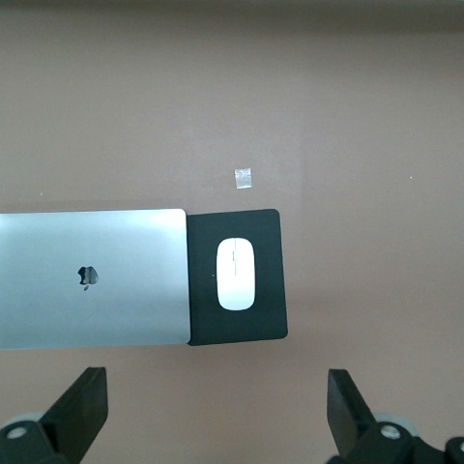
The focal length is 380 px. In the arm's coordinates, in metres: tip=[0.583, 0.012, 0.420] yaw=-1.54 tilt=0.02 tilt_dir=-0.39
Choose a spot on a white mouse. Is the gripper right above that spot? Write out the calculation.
White mouse: pixel (235, 251)
Where the gripper would land: (233, 257)
Error right in the picture ≈ 0.003 m
Error up in the picture ≈ 0.008 m
Picture right, in the arm's axes = (cos(yaw), sin(yaw)) = (cos(-1.54), sin(-1.54)) = (0.031, -1.000)
Picture up, in the arm's axes = (-sin(yaw), cos(yaw)) = (1.000, 0.031)
Move = error right · picture right + error up · picture up = 0.003 · (0.031, -1.000) + 0.008 · (1.000, 0.031) = (0.008, -0.003) m
Target = tip + move = (0.583, 0.012) + (0.008, -0.003) = (0.591, 0.009) m
Distance to move = √(0.008² + (-0.003)²) = 0.009 m
Lined up (within 0.02 m)? 0.009 < 0.02, so yes
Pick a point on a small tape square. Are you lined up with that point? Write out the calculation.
Small tape square: pixel (242, 174)
Where the gripper would land: (233, 257)
Error right in the picture ≈ 0.016 m
Error up in the picture ≈ 0.128 m
Picture right, in the arm's axes = (cos(yaw), sin(yaw)) = (cos(-1.54), sin(-1.54)) = (0.031, -1.000)
Picture up, in the arm's axes = (-sin(yaw), cos(yaw)) = (1.000, 0.031)
Move = error right · picture right + error up · picture up = 0.016 · (0.031, -1.000) + 0.128 · (1.000, 0.031) = (0.128, -0.012) m
Target = tip + move = (0.583, 0.012) + (0.128, -0.012) = (0.711, 0.000) m
Distance to move = √(0.128² + (-0.012)²) = 0.129 m
Lined up (within 0.02 m)? 0.129 ≥ 0.02, so no
